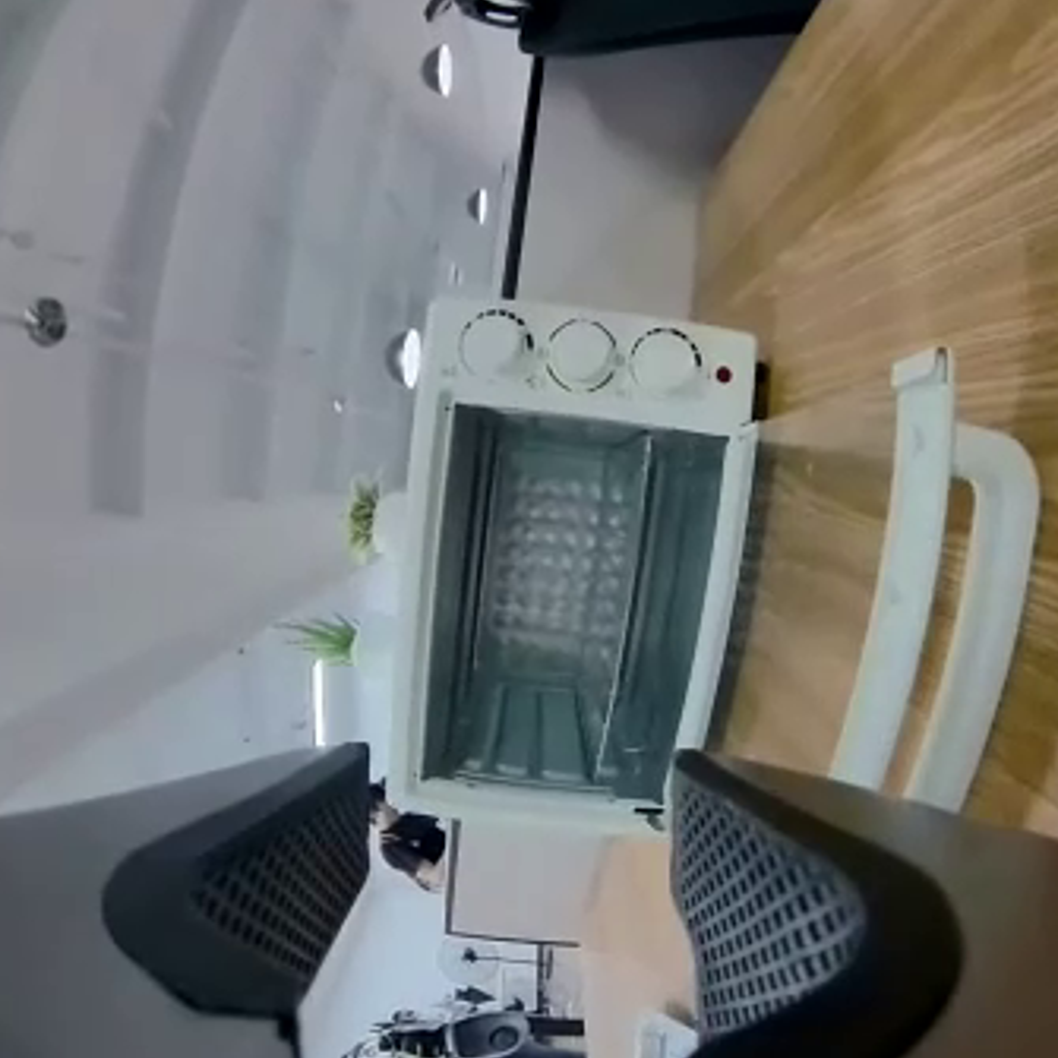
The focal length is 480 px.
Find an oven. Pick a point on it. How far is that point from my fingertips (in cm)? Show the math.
Where the fingertips would meet: at (489, 751), depth ≈ 10.7 cm
Oven: at (513, 570), depth ≈ 58.2 cm
Forward = object depth - fingertip depth = 58.2 - 10.7 = 47.5 cm
Right of the fingertips ≈ -0.1 cm
Down from the fingertips ≈ 0.0 cm
Straight-line distance = sqrt(forward^2 + right^2 + down^2) = sqrt(47.5^2 + (-0.1)^2 + 0.0^2) = 47.5 cm
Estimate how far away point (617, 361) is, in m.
0.323
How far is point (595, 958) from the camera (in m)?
0.562
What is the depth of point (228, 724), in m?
3.941
